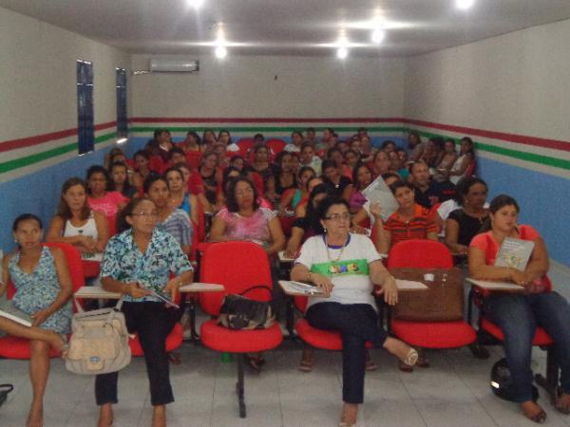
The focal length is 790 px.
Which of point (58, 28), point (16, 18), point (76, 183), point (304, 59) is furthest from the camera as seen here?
point (304, 59)

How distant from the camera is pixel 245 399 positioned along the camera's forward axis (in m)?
4.59

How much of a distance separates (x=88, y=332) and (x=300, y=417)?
1.28 metres

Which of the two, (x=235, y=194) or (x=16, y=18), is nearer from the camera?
(x=235, y=194)

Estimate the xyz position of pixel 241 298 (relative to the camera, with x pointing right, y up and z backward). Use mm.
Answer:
(-246, -484, -4473)

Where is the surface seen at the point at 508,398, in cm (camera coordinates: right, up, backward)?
(130, -107, -455)

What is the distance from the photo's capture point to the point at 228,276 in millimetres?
4832

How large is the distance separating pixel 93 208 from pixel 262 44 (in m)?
7.21

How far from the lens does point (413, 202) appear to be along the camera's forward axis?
573 cm

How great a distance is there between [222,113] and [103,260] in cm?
1251

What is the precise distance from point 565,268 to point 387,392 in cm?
416

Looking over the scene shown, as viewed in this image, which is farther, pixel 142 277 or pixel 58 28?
pixel 58 28

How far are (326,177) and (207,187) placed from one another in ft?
6.41

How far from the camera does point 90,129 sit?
38.4ft

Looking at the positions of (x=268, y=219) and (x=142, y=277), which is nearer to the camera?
(x=142, y=277)

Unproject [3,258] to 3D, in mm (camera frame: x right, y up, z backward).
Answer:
(-1623, -260, -4527)

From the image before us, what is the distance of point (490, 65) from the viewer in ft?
36.6

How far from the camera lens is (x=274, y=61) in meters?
16.6

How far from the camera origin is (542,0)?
7.01m

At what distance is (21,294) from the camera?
4.43 meters

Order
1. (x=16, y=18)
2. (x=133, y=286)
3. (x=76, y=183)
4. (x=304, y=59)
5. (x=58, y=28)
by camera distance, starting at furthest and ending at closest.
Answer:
(x=304, y=59) > (x=58, y=28) > (x=16, y=18) > (x=76, y=183) > (x=133, y=286)

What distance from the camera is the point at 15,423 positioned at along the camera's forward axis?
4.21 metres

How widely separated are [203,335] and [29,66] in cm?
508
